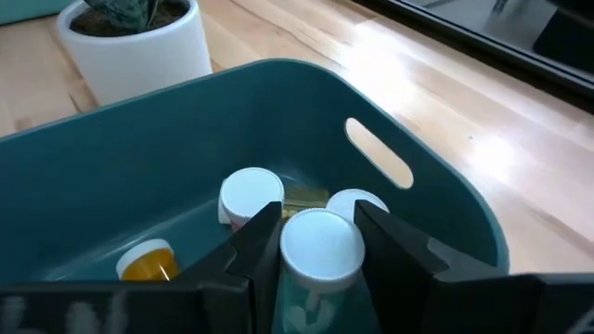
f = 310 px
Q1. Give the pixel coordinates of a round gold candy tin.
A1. not visible

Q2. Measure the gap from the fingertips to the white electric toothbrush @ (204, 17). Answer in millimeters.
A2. no white electric toothbrush in view

Q3. Determine the left-right offset of the white-capped medicine bottle @ (321, 246) from the fingertips. Answer in millimeters.
A3. left by 3 mm

